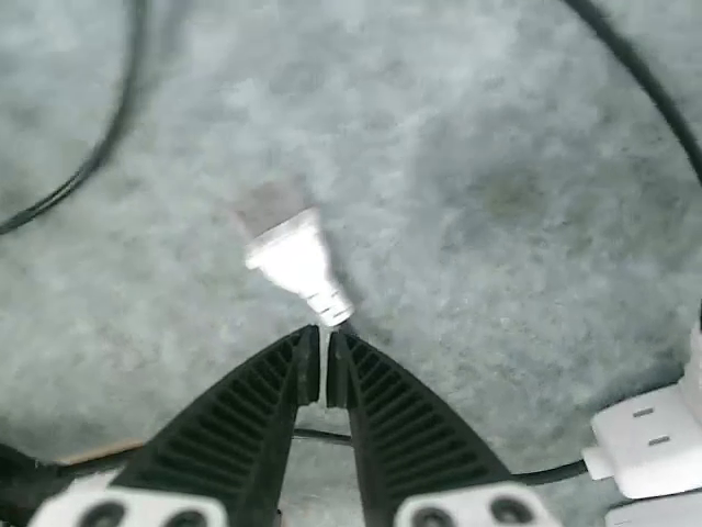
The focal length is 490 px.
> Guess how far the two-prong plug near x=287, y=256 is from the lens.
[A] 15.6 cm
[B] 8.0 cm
A
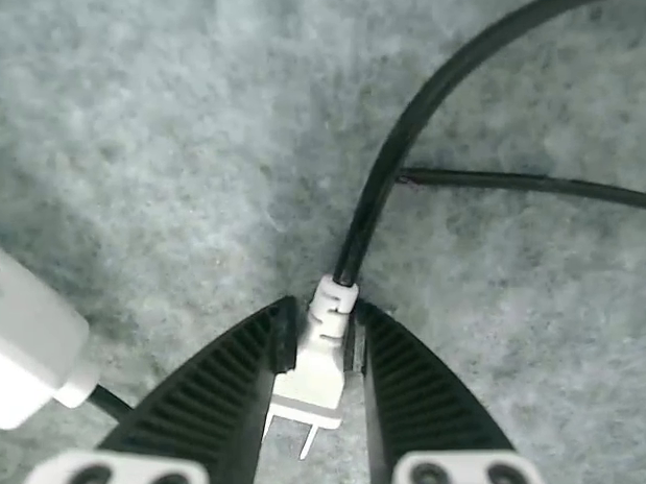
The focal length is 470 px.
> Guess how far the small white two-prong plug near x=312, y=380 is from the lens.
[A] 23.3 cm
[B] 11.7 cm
B
